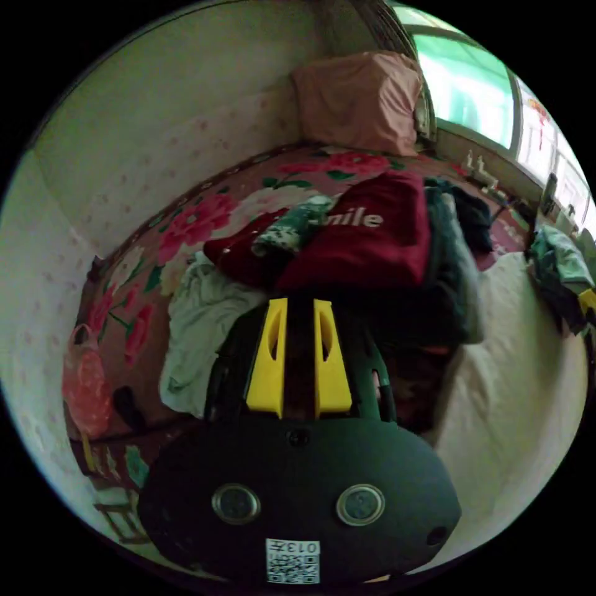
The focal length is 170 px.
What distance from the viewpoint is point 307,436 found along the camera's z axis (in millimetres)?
47

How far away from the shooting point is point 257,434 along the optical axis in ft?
0.150

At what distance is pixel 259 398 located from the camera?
0.207 ft

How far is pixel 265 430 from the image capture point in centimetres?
4.7

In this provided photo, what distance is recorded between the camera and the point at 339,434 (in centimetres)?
4.6

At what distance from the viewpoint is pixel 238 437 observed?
0.145 ft

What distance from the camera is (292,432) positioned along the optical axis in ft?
0.156

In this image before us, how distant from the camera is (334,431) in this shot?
0.047 metres

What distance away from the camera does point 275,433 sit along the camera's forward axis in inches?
1.83
